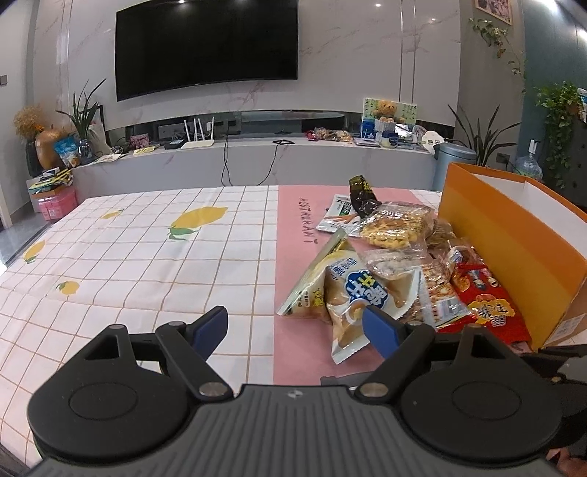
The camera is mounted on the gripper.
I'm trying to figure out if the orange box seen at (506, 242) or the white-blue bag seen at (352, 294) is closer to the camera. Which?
the white-blue bag
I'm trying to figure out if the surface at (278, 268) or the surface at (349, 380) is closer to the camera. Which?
the surface at (349, 380)
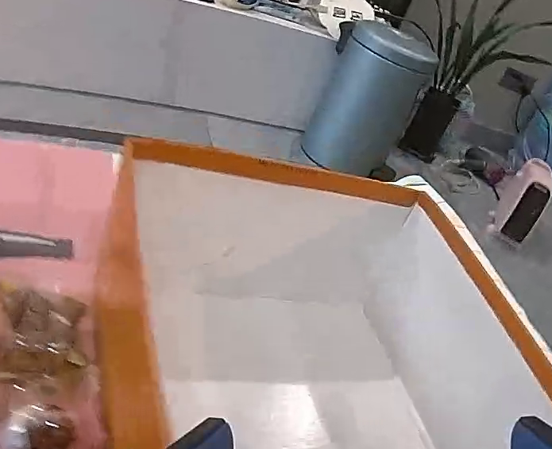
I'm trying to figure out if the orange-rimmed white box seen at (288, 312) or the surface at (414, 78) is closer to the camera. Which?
the orange-rimmed white box seen at (288, 312)
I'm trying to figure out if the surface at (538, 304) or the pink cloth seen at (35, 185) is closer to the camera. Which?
the pink cloth seen at (35, 185)
